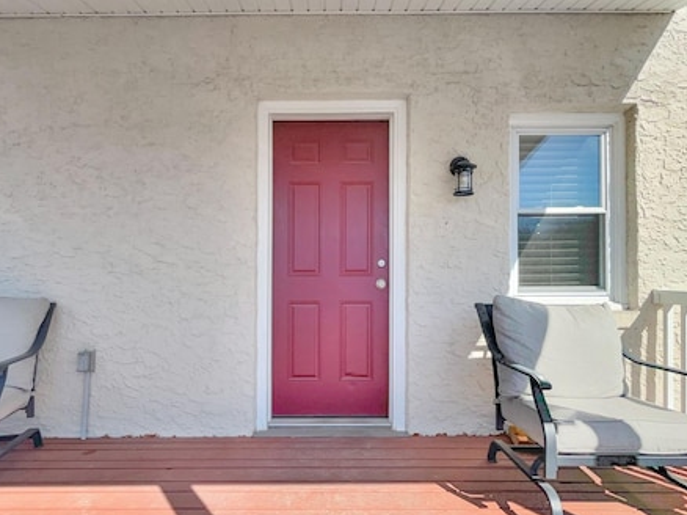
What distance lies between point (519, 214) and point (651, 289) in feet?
3.14

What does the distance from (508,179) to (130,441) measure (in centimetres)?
302

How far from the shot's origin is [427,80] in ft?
10.5

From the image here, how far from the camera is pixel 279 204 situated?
325 centimetres

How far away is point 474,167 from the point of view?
311 centimetres

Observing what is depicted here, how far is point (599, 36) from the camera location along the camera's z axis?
10.8ft

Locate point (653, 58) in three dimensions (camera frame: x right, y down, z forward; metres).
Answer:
(2.02, -1.30, 3.34)

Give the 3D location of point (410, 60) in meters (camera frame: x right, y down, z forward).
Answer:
(0.42, -1.29, 3.19)

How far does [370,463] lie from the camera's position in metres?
2.65

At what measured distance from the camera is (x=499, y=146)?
10.6 ft

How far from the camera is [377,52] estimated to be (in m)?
3.17

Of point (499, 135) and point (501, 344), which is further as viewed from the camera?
point (499, 135)

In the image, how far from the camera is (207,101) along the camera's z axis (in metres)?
3.07

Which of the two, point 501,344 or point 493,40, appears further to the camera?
point 493,40

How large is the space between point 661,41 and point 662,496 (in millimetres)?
2810

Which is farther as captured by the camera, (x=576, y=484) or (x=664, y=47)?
(x=664, y=47)

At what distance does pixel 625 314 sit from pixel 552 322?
2.62 feet

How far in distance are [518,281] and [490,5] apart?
1.81 metres

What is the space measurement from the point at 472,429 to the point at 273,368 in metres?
1.39

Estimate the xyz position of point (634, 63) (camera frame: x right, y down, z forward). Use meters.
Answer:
(1.89, -1.27, 3.32)

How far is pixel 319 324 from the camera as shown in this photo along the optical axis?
3.26m
